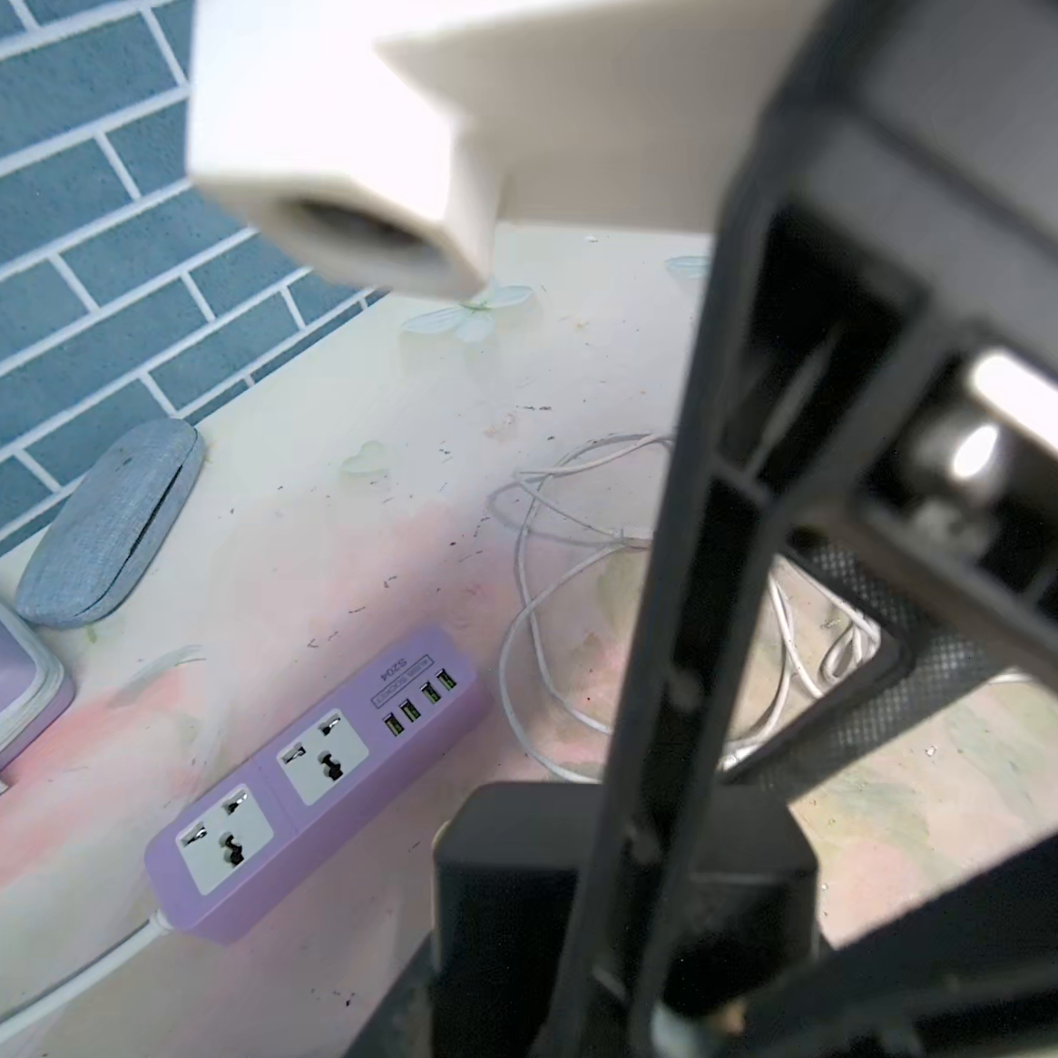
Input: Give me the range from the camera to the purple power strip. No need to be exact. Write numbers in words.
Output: two hundred seventy-two millimetres
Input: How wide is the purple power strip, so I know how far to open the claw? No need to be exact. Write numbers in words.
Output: fifty-seven millimetres
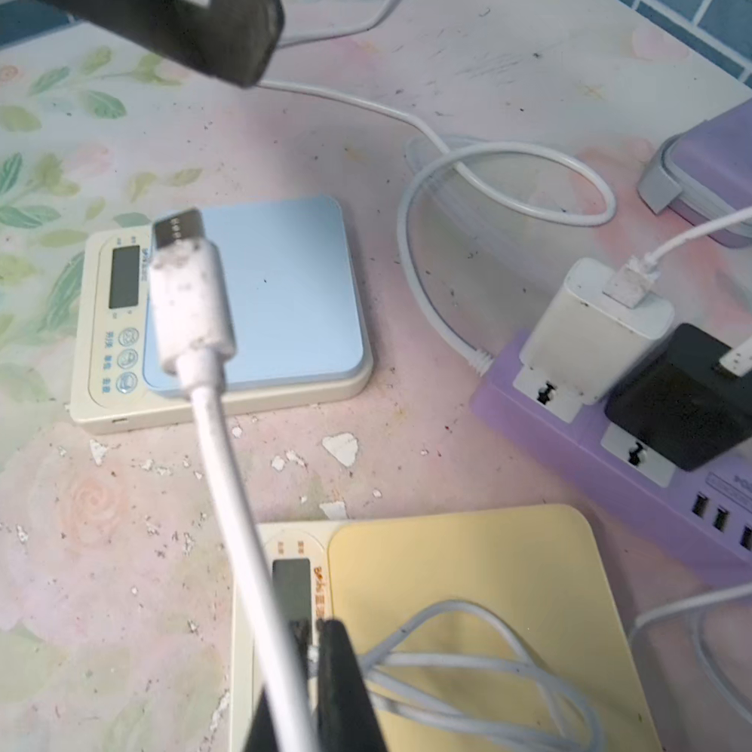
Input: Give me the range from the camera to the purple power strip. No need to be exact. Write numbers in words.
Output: two hundred forty-five millimetres
